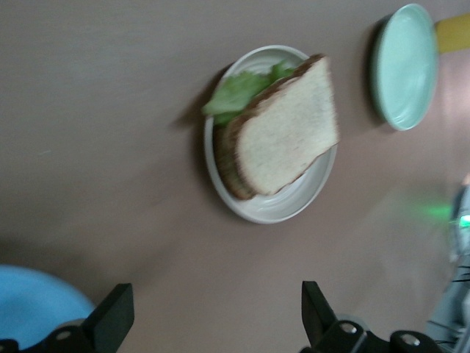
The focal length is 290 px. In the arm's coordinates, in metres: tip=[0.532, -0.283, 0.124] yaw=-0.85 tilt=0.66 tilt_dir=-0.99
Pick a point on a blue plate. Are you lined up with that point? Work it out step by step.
Blue plate: pixel (38, 301)
Going straight down, the gripper lands at: (138, 226)
Offset right in the image ≈ -0.085 m
Offset up in the image ≈ -0.039 m
Image right, in the arm's axes = (cos(yaw), sin(yaw)) = (cos(-0.85), sin(-0.85)) = (0.660, -0.751)
Image up, in the arm's axes = (-sin(yaw), cos(yaw)) = (0.751, 0.660)
Move = offset right × image right + offset up × image up = -0.085 × (0.660, -0.751) + (-0.039) × (0.751, 0.660) = (-0.085, 0.038) m
New position = tip + move = (0.532, -0.283) + (-0.085, 0.038) = (0.447, -0.245) m
Distance to move = √((-0.085)² + 0.038²) = 0.093 m
Lined up (within 0.02 m)? 0.093 ≥ 0.02, so no
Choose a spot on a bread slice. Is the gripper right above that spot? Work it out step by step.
Bread slice: pixel (286, 128)
Going straight down, the gripper lands at: (138, 226)
Offset right in the image ≈ 0.140 m
Offset up in the image ≈ 0.090 m
Image right, in the arm's axes = (cos(yaw), sin(yaw)) = (cos(-0.85), sin(-0.85)) = (0.660, -0.751)
Image up, in the arm's axes = (-sin(yaw), cos(yaw)) = (0.751, 0.660)
Move = offset right × image right + offset up × image up = 0.140 × (0.660, -0.751) + 0.090 × (0.751, 0.660) = (0.160, -0.046) m
New position = tip + move = (0.532, -0.283) + (0.160, -0.046) = (0.692, -0.329) m
Distance to move = √(0.160² + (-0.046)²) = 0.166 m
Lined up (within 0.02 m)? 0.166 ≥ 0.02, so no
